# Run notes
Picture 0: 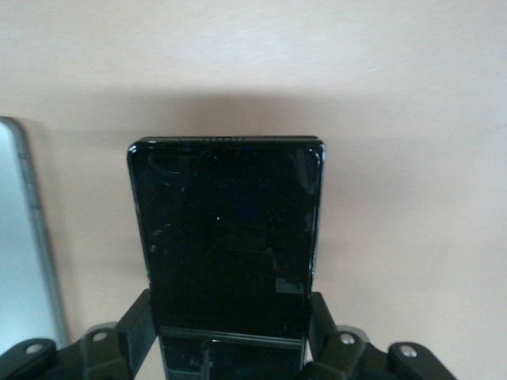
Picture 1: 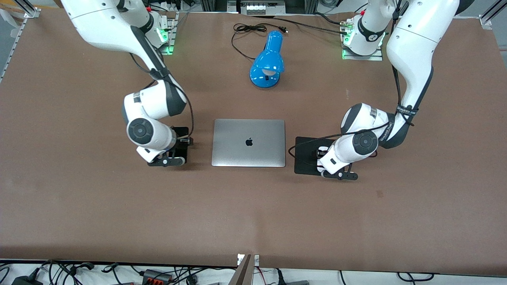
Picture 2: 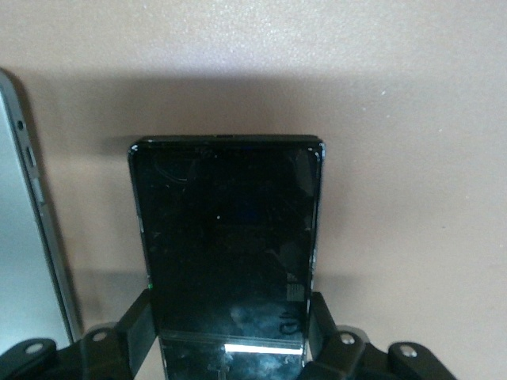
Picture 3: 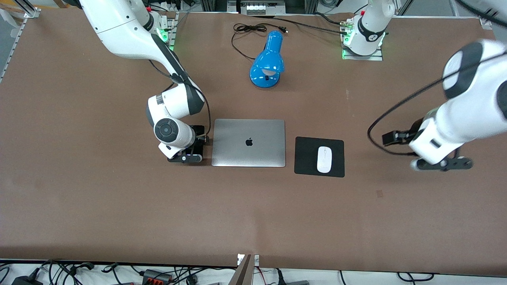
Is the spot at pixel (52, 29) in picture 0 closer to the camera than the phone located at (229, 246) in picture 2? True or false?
False
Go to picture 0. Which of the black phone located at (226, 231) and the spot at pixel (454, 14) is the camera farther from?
The spot at pixel (454, 14)
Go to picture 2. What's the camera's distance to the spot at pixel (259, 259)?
Around 12.6 centimetres
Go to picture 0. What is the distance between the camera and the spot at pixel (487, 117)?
Around 16.8 centimetres
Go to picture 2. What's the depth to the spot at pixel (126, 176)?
Around 12.6 centimetres
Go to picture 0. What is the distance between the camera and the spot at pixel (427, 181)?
Around 18.0 centimetres
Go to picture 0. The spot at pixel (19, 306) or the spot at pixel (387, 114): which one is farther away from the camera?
The spot at pixel (19, 306)
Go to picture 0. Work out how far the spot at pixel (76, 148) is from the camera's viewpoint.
Around 17.3 centimetres
